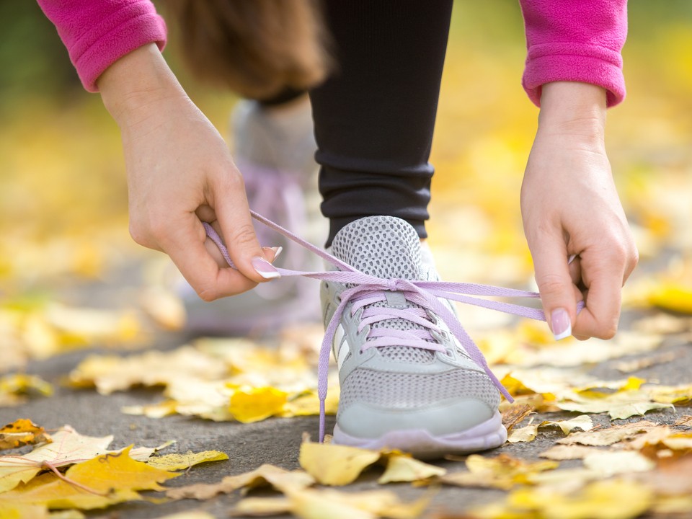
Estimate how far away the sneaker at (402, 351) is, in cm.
146.3
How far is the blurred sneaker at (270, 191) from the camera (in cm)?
200.8
